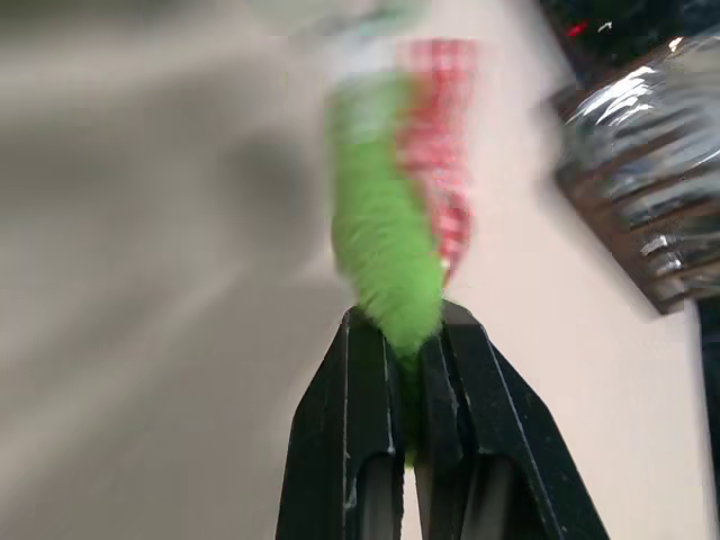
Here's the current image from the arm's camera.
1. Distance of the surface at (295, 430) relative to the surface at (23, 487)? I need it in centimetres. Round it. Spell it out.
six centimetres
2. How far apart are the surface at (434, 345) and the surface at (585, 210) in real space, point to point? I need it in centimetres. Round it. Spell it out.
thirty-three centimetres
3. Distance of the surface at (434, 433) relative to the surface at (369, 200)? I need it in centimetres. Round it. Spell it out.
four centimetres
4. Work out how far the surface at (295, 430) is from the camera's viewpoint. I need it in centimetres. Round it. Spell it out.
six centimetres
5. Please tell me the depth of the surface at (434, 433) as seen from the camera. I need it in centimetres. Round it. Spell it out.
six centimetres
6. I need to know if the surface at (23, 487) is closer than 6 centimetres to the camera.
no
